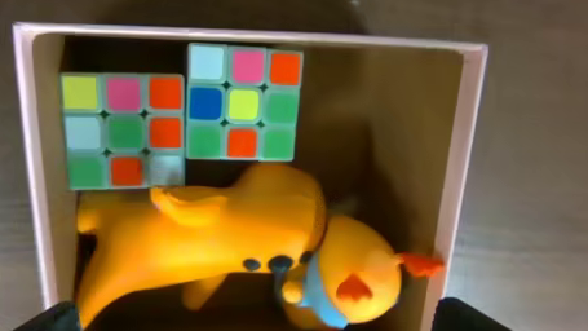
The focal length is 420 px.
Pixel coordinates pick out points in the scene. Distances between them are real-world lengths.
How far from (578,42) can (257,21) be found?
0.236 meters

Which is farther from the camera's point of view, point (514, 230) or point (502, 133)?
point (514, 230)

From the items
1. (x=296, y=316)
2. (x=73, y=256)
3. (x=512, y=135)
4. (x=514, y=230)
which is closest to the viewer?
(x=73, y=256)

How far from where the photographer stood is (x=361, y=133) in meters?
0.291

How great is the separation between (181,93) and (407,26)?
16.2cm

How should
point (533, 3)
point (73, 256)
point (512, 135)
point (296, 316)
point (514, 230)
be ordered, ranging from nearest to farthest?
point (73, 256)
point (296, 316)
point (533, 3)
point (512, 135)
point (514, 230)

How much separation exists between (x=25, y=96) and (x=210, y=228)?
10.5cm

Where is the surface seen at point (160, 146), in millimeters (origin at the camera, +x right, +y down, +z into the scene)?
(-66, -9, 202)

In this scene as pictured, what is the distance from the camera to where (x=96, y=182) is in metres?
0.198

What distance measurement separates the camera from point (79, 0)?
227 millimetres

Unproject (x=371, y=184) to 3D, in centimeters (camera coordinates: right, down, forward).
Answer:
(5.3, 1.3, 29.3)

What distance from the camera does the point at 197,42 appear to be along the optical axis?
0.196 meters

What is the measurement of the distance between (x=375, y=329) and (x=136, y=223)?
0.548 feet

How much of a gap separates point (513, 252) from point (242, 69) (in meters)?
0.283

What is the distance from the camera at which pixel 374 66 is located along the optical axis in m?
0.280

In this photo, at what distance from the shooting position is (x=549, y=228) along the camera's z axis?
0.360m

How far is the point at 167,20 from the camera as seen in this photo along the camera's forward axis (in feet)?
0.792

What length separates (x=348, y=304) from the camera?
210 millimetres

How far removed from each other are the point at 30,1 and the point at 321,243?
8.19 inches

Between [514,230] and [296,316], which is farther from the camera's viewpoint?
[514,230]

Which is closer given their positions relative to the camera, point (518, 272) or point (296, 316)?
point (296, 316)

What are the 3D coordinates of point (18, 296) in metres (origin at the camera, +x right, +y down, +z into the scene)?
(-0.181, 0.086, 0.259)

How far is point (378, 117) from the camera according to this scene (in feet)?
0.926
